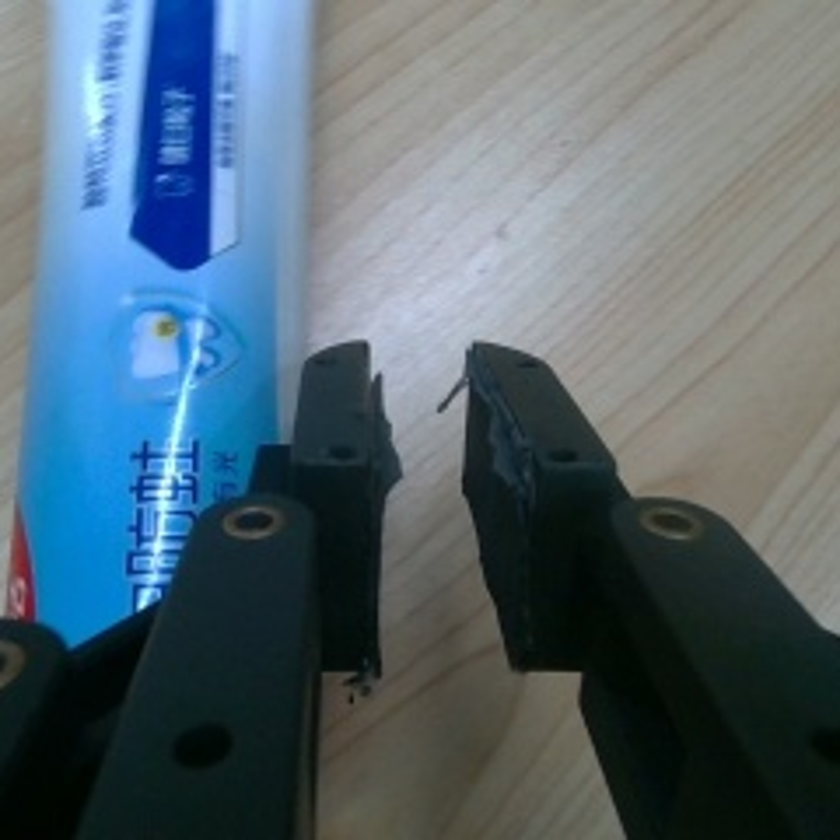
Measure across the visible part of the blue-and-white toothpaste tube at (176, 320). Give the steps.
Real span ~ 3.3 cm
Endpoints: (37, 310), (299, 330)
Apparent span = sqrt((299 - 37)**2 + (330 - 310)**2) = 263 px
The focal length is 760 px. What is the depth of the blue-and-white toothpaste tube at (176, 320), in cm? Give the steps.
Distance from the camera = focal length * real span / apparent span = 760 * 3.3 / 263 = 9.5 cm
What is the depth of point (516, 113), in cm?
15.2
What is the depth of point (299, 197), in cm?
11.8
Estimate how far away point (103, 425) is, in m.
0.09
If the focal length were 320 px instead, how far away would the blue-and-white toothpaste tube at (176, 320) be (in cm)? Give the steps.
Distance from the camera = focal length * real span / apparent span = 320 * 3.3 / 263 = 4.0 cm
